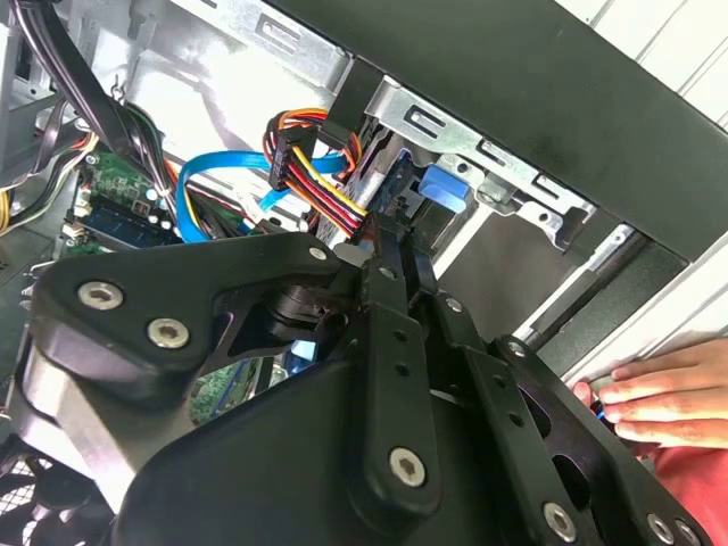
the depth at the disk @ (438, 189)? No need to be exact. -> 15 cm.
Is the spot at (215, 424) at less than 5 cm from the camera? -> No.
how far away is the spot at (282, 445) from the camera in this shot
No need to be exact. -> 7 cm.
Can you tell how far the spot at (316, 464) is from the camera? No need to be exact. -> 7 cm.
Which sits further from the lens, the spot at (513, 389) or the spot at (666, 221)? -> The spot at (666, 221).
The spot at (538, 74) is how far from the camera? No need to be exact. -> 12 cm.
